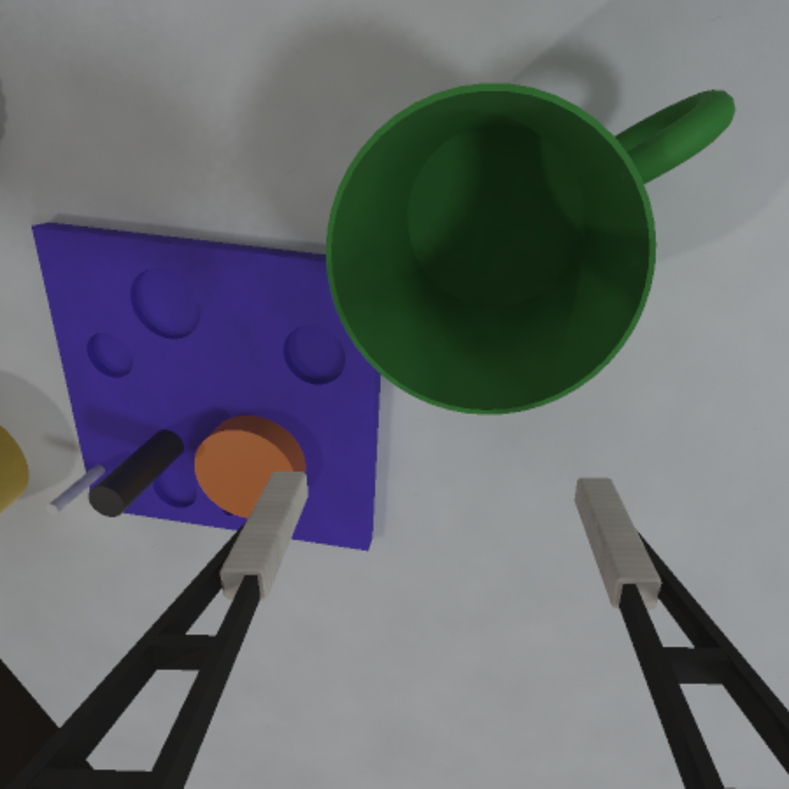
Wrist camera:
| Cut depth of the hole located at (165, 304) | 0.5cm |
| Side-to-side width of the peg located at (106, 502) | 1.6cm |
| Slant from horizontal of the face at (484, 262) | 0 deg |
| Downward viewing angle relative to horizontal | 62 deg |
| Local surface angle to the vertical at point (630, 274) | 3 deg |
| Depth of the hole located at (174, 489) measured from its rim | 0.5cm |
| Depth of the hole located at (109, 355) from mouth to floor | 0.5cm |
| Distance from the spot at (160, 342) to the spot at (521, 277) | 16.6cm |
